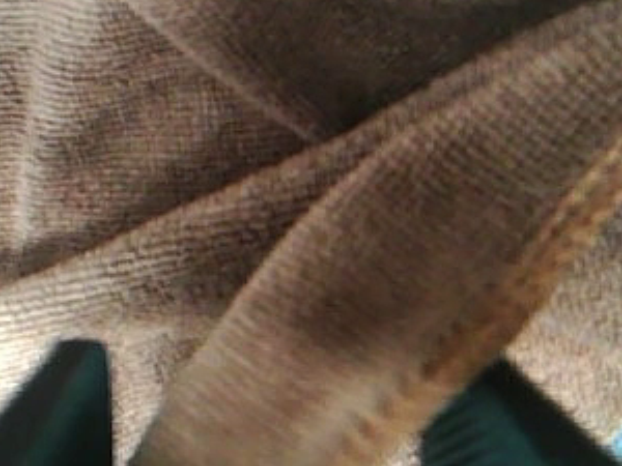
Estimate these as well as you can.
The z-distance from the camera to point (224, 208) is 142 mm.
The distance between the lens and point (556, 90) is 109 mm.
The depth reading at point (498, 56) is 126 mm.
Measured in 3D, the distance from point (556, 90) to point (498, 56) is 19 mm.
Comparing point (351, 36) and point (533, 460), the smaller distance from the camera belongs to point (533, 460).
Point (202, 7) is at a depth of 123 mm.
